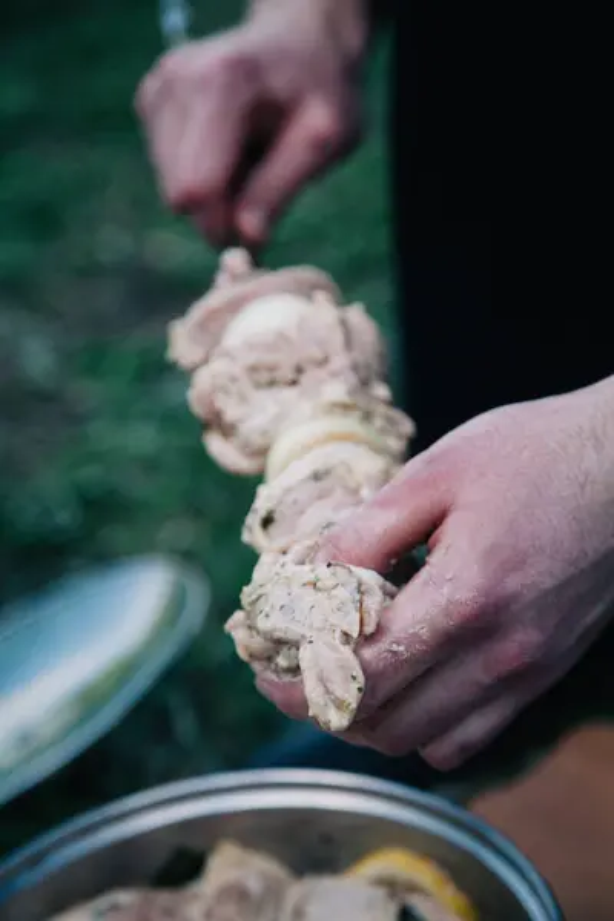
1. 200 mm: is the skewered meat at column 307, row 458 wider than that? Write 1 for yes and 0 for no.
0
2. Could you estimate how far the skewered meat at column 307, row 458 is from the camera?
About 77.2 cm.
